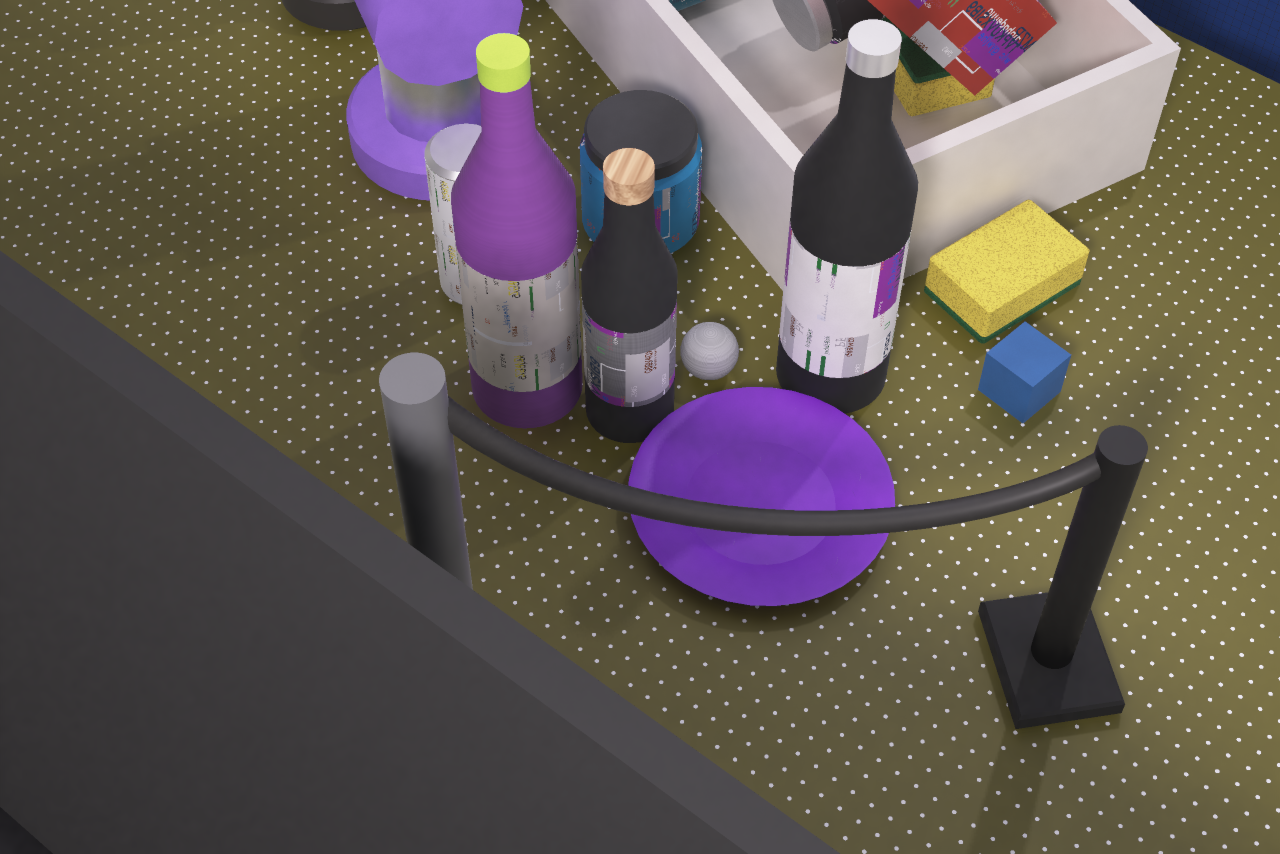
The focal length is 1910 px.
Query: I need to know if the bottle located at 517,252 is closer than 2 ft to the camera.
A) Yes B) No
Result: B) No
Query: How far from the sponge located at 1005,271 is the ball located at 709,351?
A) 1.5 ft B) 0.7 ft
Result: B) 0.7 ft
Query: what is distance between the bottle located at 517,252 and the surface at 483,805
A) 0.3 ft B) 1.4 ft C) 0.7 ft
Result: B) 1.4 ft
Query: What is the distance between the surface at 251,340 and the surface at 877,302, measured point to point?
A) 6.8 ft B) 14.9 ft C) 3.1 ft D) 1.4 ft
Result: D) 1.4 ft
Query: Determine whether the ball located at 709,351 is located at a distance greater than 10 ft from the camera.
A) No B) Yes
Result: A) No
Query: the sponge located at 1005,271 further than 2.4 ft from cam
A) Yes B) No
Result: A) Yes
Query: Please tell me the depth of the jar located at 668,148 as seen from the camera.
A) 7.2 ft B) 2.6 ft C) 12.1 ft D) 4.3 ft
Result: D) 4.3 ft
